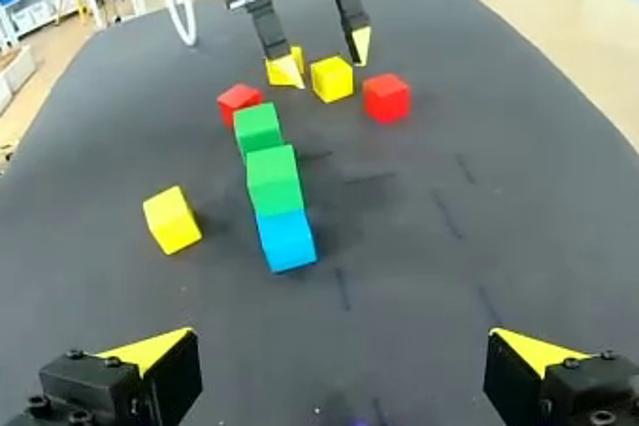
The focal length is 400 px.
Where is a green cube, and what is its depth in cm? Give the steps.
Pixel: (276, 191)
Edge pixels: (249, 185), (296, 176)
Apparent size = √((296 - 249)² + (185 - 176)²) = 48 px
Actual size ≈ 2.7 cm
Depth = focal length × actual size / apparent size = 400 × 2.7 / 48 = 22.5 cm
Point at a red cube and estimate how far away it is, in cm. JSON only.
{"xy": [242, 95], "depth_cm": 34.2}
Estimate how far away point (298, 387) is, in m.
0.201
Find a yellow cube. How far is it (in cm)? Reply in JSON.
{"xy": [170, 219], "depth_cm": 24.8}
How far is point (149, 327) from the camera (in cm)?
22.6
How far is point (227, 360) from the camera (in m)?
0.212
